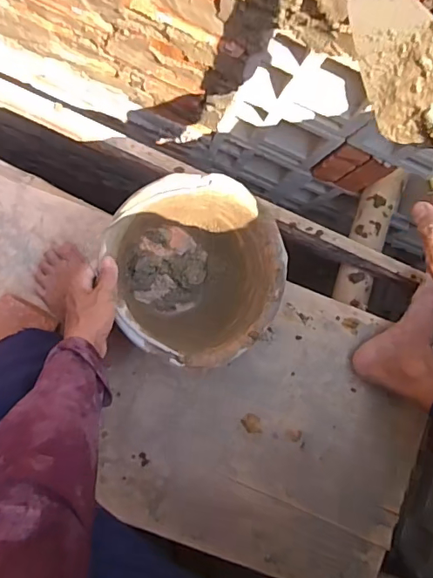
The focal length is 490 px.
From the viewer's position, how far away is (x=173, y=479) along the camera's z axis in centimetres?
81.8

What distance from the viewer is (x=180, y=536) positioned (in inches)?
32.13

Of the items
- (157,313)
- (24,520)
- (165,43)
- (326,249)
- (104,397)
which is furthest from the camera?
(326,249)

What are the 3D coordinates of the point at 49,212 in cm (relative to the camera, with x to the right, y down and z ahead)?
(-28.1, -12.9, 79.6)

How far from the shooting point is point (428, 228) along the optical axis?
428 mm

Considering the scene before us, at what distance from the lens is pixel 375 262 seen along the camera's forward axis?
87.6 centimetres

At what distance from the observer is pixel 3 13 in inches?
31.57

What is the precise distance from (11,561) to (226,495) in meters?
0.56

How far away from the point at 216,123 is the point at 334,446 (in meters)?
0.62

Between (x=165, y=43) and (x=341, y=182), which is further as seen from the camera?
(x=341, y=182)

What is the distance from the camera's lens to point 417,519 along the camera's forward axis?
0.96 metres

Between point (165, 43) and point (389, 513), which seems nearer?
point (165, 43)

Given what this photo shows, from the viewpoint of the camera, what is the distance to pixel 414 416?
844 mm

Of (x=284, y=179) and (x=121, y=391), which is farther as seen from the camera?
(x=284, y=179)

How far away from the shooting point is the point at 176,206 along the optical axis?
701 millimetres

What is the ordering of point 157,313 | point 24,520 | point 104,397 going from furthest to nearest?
point 157,313
point 104,397
point 24,520

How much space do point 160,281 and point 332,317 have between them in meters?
0.30

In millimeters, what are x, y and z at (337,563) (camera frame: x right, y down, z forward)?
(199, 453, 838)

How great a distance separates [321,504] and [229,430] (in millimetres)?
194

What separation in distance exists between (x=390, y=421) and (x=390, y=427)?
10 mm

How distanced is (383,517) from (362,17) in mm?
754

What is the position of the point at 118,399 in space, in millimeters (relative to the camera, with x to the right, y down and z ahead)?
(-163, 183, 808)

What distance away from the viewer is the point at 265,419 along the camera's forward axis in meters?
0.84
